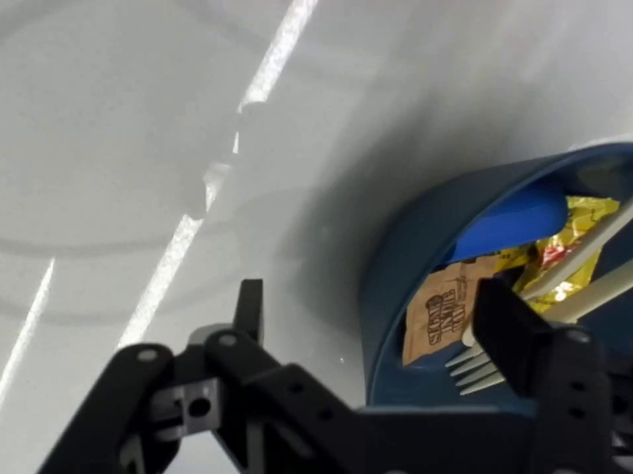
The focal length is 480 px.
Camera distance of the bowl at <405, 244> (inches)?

8.0 in.

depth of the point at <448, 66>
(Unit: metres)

0.201 m.

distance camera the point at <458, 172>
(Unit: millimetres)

228 mm.

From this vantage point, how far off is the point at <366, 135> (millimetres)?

201 mm.

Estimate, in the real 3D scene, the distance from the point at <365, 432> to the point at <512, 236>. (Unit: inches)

6.4 in.

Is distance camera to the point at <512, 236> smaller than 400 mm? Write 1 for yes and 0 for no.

1

